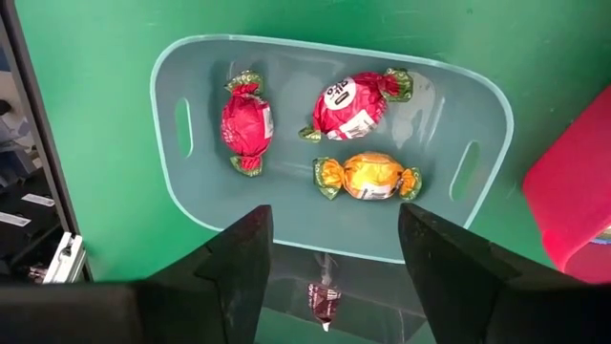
Should the teal plastic bin at x=444, y=132 be slid right or left to be centred horizontally, assuming the camera doesn't move?
Answer: left
As the image shows it, is the teal plastic bin at x=444, y=132 left or right of the red-wrapped sweet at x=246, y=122?
Answer: right
Which vertical direction in the image should the gripper move in to line up with the teal plastic bin at x=444, y=132?
Answer: up
